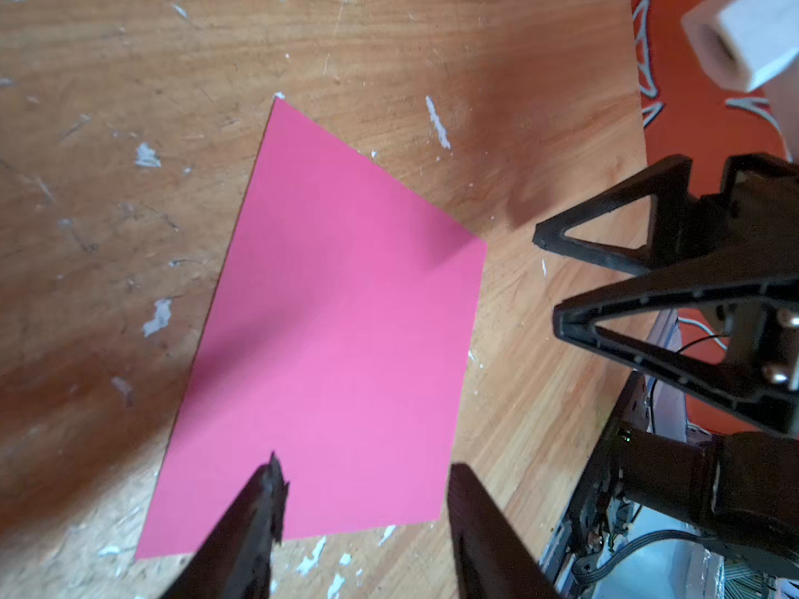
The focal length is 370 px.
- Straight-line distance, gripper fingertips to the pink paper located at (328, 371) (inches)? Return JSON.
- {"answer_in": 2.2}
